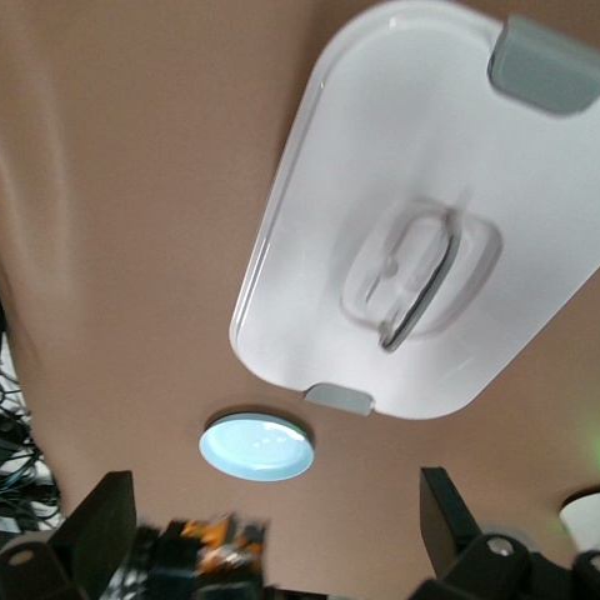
> How much space is there between your fingertips and the blurred switch?
(A) 2.7 inches (B) 1.2 inches (C) 1.8 inches (D) 4.1 inches
(D)
> How far is the box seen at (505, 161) in front of your fingers, counting only the gripper's forward direction?
(A) 3.0 inches (B) 10.8 inches (C) 20.5 inches (D) 5.7 inches
(D)
> Operator question: how far should I jog the arm left/right and up/down to center on the box?
(A) 5.2 inches left / 5.1 inches up (B) 5.2 inches right / 5.1 inches up (C) 5.2 inches right / 5.1 inches down (D) 5.2 inches left / 5.1 inches down
(B)
